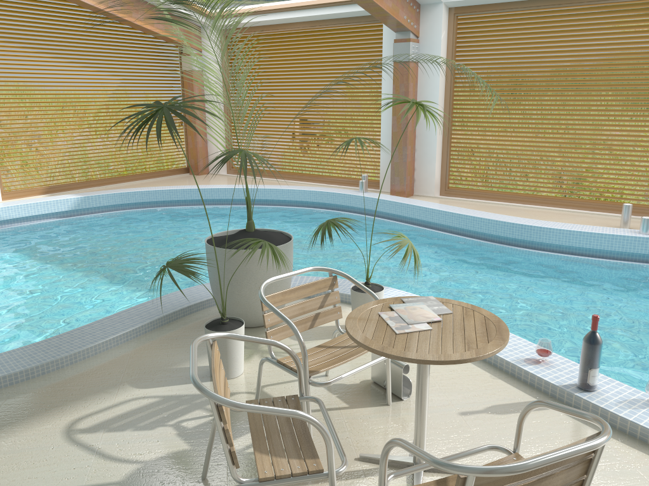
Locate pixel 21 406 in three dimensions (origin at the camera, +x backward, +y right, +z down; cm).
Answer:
(-316, -171, 92)

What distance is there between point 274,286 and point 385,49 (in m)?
6.54

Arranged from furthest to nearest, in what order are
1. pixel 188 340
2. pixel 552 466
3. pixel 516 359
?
1. pixel 188 340
2. pixel 516 359
3. pixel 552 466

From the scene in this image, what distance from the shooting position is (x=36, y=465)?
2659mm

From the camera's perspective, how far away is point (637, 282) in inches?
235

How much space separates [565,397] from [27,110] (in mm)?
9803

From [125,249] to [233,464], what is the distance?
5.90 meters

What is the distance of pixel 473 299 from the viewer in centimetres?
551

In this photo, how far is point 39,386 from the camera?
3382 mm

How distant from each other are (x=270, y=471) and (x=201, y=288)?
2943 mm

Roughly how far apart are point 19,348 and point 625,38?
8.23m

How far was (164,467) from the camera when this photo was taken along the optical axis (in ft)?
8.65

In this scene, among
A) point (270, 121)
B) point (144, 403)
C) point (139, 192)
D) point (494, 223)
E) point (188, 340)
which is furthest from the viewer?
point (270, 121)

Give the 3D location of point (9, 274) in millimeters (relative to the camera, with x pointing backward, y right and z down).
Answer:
(-6329, -3543, 360)

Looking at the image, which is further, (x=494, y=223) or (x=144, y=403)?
(x=494, y=223)

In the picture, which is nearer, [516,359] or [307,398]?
[307,398]

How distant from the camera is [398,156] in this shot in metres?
9.34

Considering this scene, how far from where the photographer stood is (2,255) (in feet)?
23.3

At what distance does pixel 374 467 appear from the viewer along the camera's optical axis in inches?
103

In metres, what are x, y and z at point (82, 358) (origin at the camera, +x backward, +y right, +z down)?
(-3.71, -1.59, 0.76)

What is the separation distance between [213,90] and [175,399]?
1899mm

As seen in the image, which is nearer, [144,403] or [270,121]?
[144,403]

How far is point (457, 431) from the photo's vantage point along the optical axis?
2.91 meters
